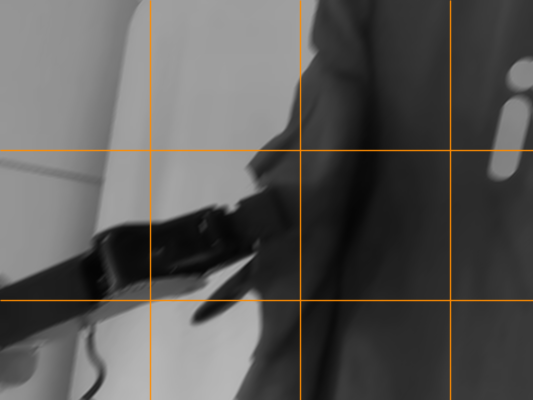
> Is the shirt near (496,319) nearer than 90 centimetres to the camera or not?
Yes
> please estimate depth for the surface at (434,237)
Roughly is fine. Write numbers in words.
Forty-two centimetres
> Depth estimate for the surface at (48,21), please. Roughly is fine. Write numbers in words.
Eighty-five centimetres
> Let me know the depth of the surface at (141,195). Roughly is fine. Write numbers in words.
Seventy-six centimetres
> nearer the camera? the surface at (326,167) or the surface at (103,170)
The surface at (326,167)
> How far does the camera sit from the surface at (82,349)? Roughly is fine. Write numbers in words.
Eighty-three centimetres
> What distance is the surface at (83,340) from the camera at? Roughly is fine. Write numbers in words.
Eighty-three centimetres
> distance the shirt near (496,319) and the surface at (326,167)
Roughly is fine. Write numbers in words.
Thirteen centimetres
